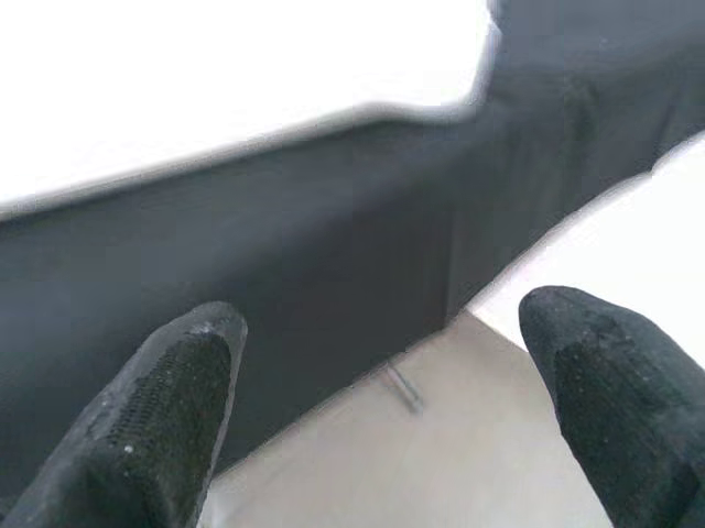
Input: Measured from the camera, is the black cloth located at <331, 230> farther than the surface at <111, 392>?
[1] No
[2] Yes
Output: 2
